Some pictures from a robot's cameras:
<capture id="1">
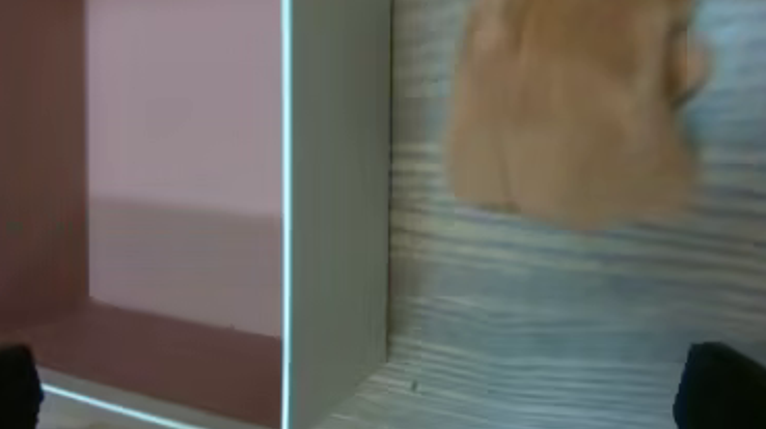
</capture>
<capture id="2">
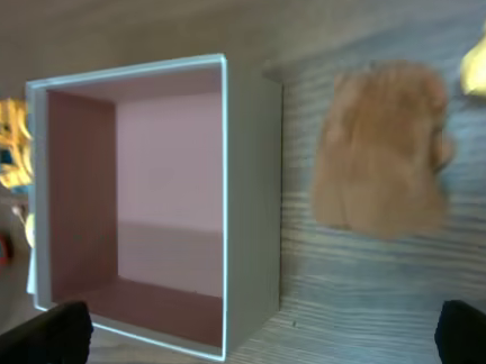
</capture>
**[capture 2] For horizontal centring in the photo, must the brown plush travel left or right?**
left

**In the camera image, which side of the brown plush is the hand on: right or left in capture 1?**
left

